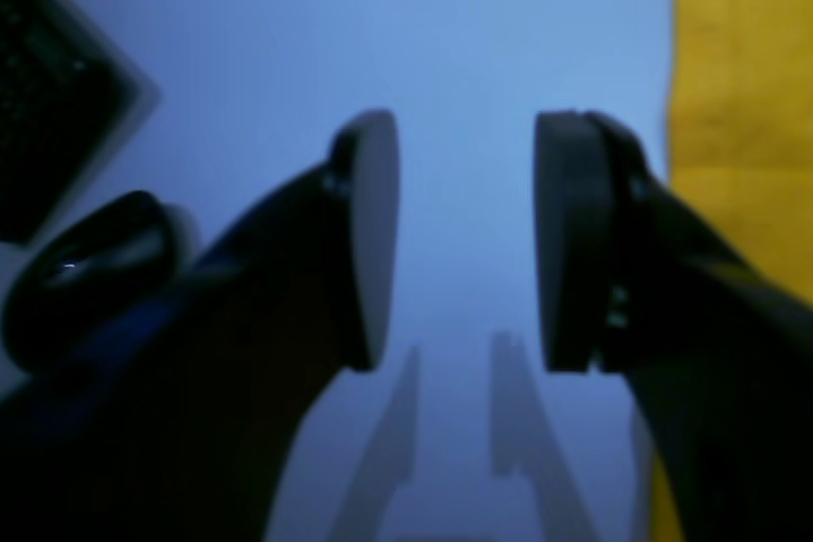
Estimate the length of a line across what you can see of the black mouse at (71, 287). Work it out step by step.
True size ≈ 10.5 cm
Opposite edges: (2, 336), (170, 219)
Size in the image = √((170 − 2)² + (336 − 219)²) = 205 px
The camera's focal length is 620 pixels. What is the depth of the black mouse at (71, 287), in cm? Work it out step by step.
Distance from the camera = focal length × true size ÷ size in the image = 620 × 10.5 ÷ 205 = 31.8 cm
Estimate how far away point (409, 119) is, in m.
0.289
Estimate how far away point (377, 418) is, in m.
0.247
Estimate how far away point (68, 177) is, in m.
0.384
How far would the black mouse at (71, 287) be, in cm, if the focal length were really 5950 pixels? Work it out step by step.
Distance from the camera = focal length × true size ÷ size in the image = 5950 × 10.5 ÷ 205 = 304.8 cm
